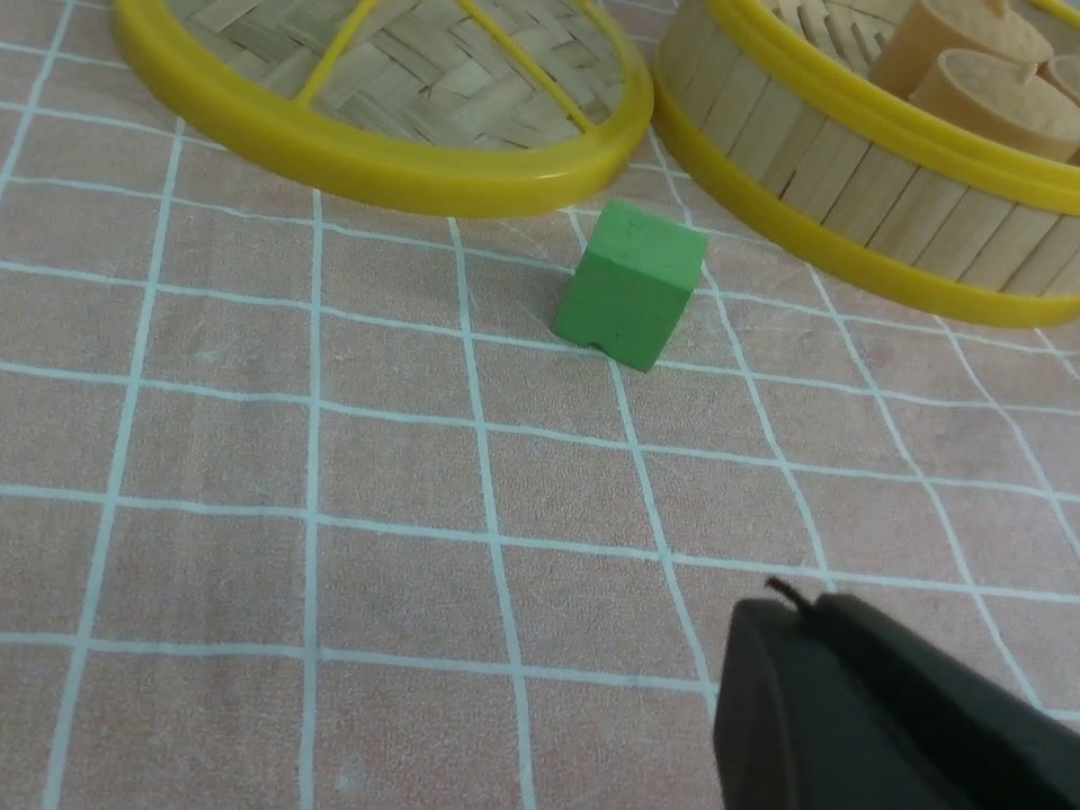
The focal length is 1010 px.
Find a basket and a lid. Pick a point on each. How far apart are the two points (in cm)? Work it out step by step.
Basket: at (891, 213), depth ≈ 37.5 cm
Lid: at (373, 101), depth ≈ 36.1 cm
Offset in the image plane ≈ 19.3 cm
Depth offset = 37.5 - 36.1 = 1.4 cm
Straight-line distance = sqrt(offset in the image plane^2 + depth offset^2) = sqrt(19.3^2 + 1.4^2) = 19.4 cm
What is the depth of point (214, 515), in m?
0.25
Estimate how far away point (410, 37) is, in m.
0.38
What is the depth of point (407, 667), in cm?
23.4
